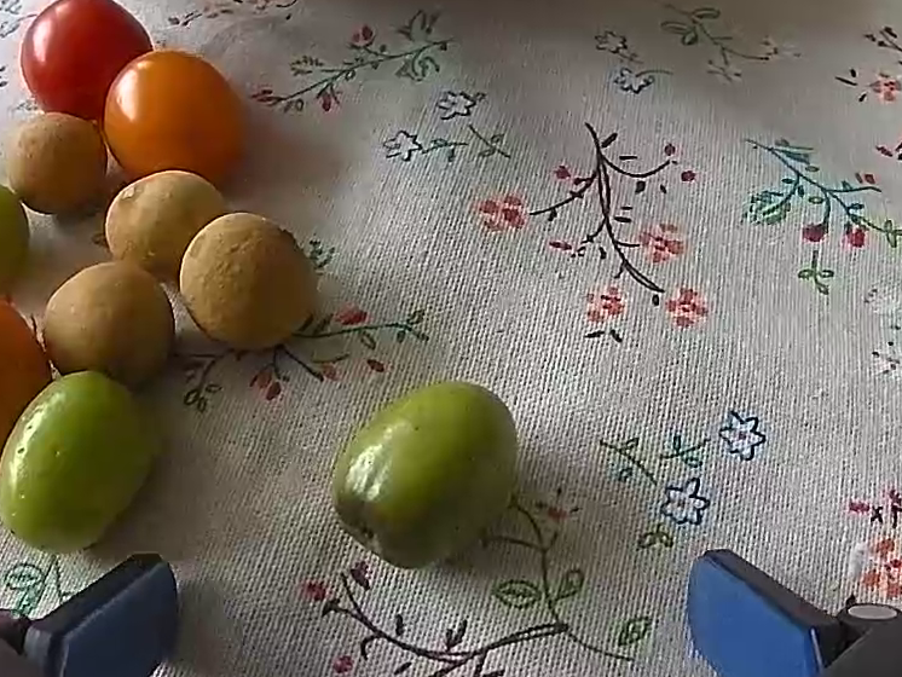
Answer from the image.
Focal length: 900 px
Input: Compute the depth of the smooth oval green fruit at pixel (426, 456) in camera coordinates. Use metres.
Output: About 0.142 meters
Input: How wide do my fingers need to spread to hold the smooth oval green fruit at pixel (426, 456) (metres)?
Output: About 0.033 meters
